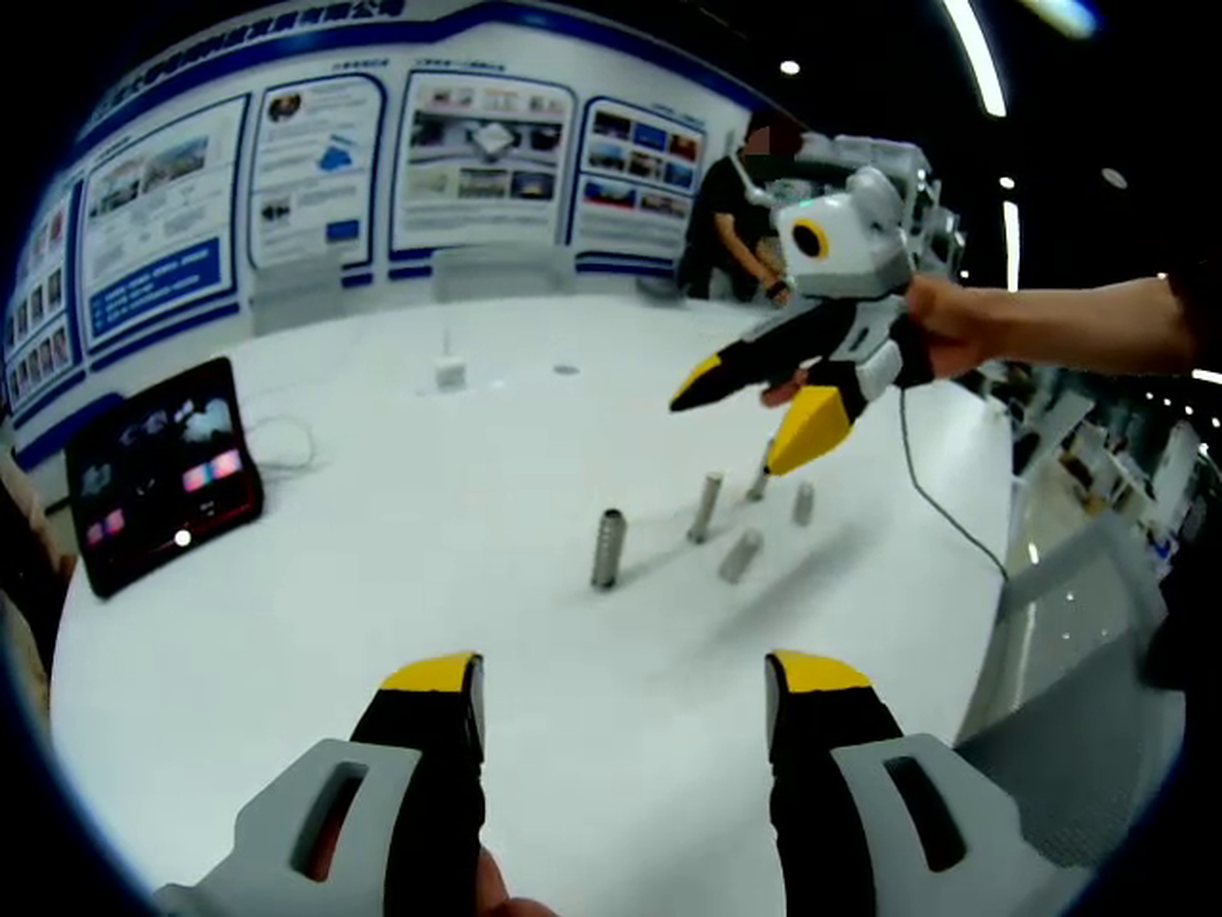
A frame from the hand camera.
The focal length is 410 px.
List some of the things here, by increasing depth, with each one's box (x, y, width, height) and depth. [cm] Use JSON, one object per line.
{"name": "metal cylinder", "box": [592, 508, 34, 82], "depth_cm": 22.1}
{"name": "metal cylinder", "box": [718, 527, 46, 58], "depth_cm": 26.9}
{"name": "metal cylinder", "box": [687, 472, 37, 72], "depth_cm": 29.0}
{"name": "metal cylinder", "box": [792, 481, 23, 44], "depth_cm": 33.9}
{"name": "gray chair", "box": [432, 245, 145, 57], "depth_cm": 94.5}
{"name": "gray chair", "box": [636, 277, 49, 31], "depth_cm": 107.3}
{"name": "blue white poster board", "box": [391, 71, 184, 189], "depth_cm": 152.9}
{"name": "blue white poster board", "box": [571, 97, 134, 163], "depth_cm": 207.3}

